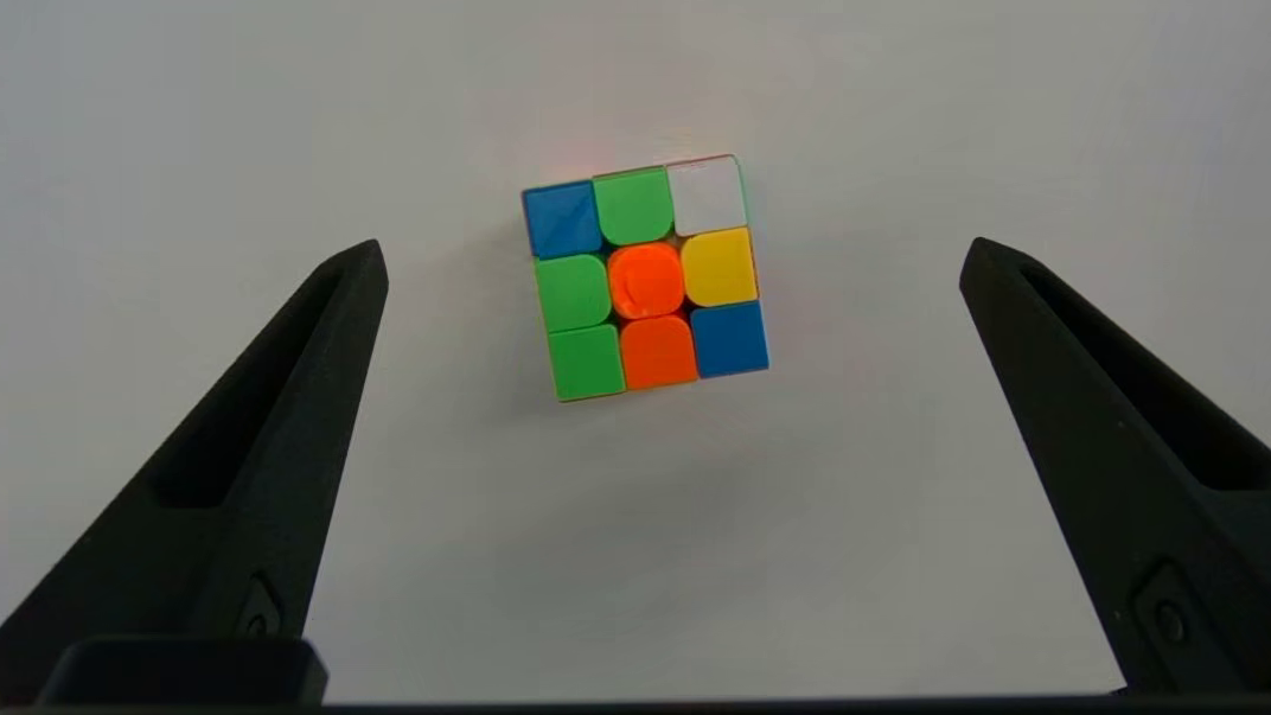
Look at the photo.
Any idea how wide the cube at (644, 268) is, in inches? 2.2 inches
